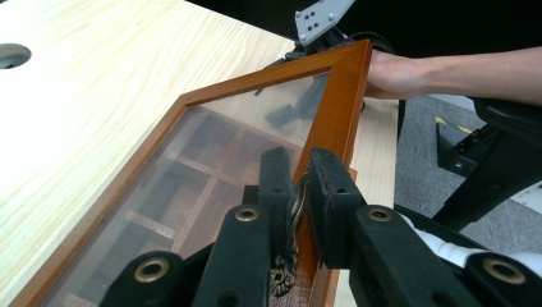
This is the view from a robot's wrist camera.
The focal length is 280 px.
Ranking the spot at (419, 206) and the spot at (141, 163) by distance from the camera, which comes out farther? Between the spot at (419, 206) and the spot at (141, 163), the object deeper in the scene is the spot at (419, 206).
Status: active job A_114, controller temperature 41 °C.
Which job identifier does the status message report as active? The status message reports A_114 as the active job.
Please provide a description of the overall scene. A dark gripper is positioned at the edge of a wooden box with a transparent panel and inner compartments, which rests on a light table. A person's hand reaches in from the right near the box's frame. Grey carpet is visible on the floor beyond the table.
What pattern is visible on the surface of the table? The table has a pale surface marked with fine, streaky wood grain.
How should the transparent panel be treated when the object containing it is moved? Gently, without pressing on it.
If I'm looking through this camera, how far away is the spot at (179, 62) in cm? The camera is separated from the spot at (179, 62) by 40.3 centimeters.
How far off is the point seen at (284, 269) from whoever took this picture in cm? The point seen at (284, 269) sits 8.3 centimeters from the camera.
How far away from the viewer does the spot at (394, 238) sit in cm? The distance from the camera to the spot at (394, 238) is 6.3 centimeters.
